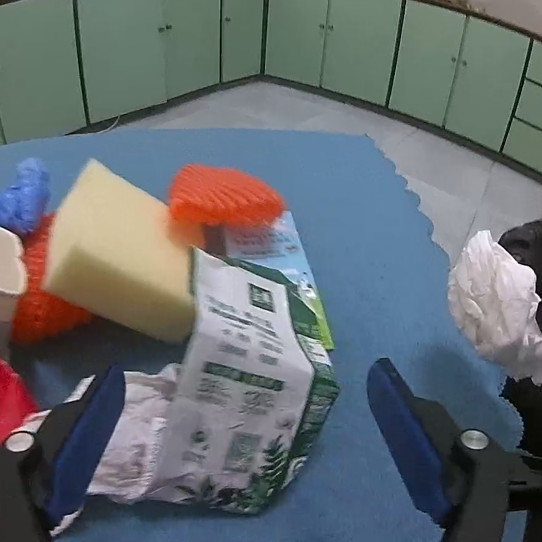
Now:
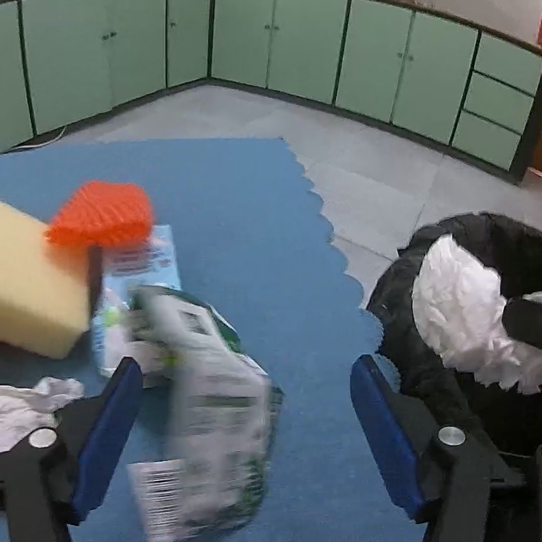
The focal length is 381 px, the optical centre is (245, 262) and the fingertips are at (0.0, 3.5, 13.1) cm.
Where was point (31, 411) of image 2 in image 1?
[162, 400]
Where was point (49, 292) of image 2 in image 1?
[172, 270]
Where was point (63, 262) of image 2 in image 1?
[182, 241]
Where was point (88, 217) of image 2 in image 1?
[214, 196]
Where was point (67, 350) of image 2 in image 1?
[185, 335]
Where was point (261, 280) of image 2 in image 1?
[374, 272]
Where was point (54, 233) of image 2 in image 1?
[178, 209]
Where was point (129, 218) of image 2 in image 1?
[260, 198]
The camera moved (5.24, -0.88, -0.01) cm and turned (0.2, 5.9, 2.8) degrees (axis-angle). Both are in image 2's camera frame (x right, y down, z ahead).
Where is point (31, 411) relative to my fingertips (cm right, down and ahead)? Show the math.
In image 1: (162, 400)
Lens distortion: too large to triangulate
Depth ~ 13.6 cm
Right of the camera ~ -9.2 cm
Down from the camera ~ 6.4 cm
Offset = (right, down, depth) - fingertips = (-9.2, 6.4, 13.6) - (0.0, 3.5, 13.1) = (-9.2, 2.9, 0.5) cm
Would the fingertips close on that exact spot? no
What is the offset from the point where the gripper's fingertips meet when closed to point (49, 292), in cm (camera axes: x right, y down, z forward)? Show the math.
In image 1: (172, 270)
Lens distortion: too large to triangulate
Depth ~ 19.4 cm
Right of the camera ~ -11.1 cm
Down from the camera ~ 1.7 cm
Offset = (right, down, depth) - fingertips = (-11.1, 1.7, 19.4) - (0.0, 3.5, 13.1) = (-11.1, -1.8, 6.3) cm
Would the fingertips close on that exact spot? no
